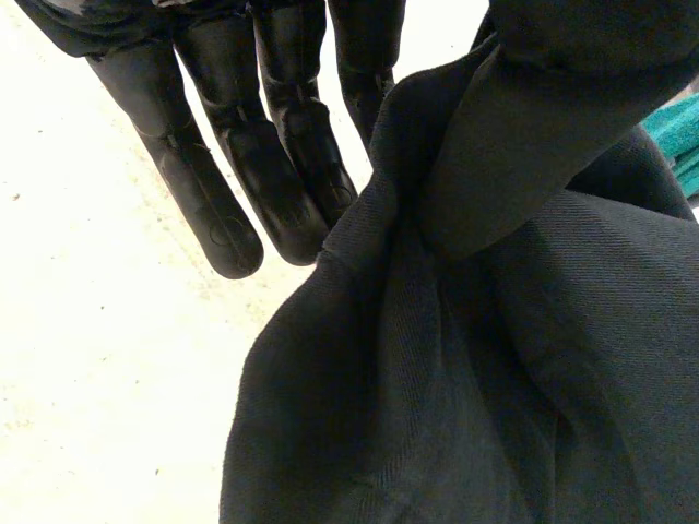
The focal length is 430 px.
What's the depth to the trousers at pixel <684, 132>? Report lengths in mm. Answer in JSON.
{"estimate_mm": 522}

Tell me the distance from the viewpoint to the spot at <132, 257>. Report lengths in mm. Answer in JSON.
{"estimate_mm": 581}

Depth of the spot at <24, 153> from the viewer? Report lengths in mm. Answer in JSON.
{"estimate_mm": 539}

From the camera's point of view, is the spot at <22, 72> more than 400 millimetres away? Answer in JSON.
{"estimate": true}

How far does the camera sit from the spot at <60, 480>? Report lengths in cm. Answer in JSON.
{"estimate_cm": 52}

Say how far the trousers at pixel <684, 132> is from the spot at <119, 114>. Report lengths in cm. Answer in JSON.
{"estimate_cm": 74}

